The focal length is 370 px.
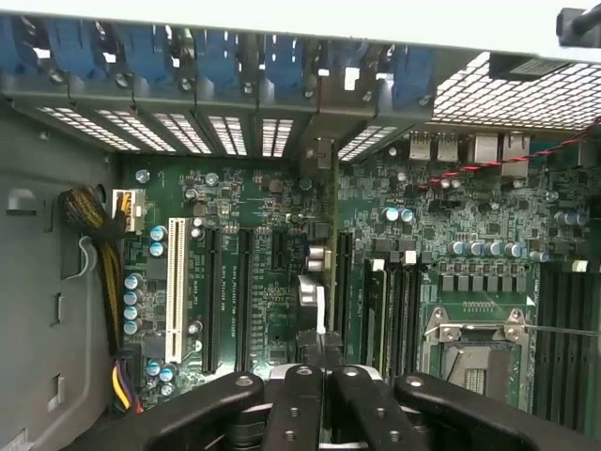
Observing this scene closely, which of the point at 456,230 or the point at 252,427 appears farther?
the point at 456,230

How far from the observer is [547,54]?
0.092 metres

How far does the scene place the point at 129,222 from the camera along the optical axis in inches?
7.97

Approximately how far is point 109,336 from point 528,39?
0.243 m

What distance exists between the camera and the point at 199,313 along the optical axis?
231 millimetres

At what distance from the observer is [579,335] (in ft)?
0.838

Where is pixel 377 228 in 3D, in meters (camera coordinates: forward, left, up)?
(0.242, -0.051, 0.001)

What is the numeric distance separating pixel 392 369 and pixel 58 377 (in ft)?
0.622

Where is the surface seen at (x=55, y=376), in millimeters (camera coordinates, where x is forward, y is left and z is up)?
(170, 113, -68)

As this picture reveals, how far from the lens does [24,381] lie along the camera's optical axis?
147 mm

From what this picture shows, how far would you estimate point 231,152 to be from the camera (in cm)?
21.2

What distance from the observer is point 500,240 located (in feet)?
0.820

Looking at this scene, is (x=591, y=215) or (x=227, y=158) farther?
(x=591, y=215)

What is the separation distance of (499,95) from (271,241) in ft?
0.476

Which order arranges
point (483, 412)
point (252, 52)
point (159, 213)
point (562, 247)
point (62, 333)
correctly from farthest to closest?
point (562, 247), point (159, 213), point (62, 333), point (252, 52), point (483, 412)

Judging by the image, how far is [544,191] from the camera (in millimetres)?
253

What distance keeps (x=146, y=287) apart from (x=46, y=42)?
14.8 cm

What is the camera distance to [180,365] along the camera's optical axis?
0.754ft

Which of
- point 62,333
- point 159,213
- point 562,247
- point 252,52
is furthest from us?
point 562,247

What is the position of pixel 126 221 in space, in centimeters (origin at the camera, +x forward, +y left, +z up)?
(20.0, 9.4, 0.5)

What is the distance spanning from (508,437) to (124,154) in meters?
0.229

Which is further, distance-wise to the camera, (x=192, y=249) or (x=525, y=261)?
(x=525, y=261)

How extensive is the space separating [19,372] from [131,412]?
0.188ft
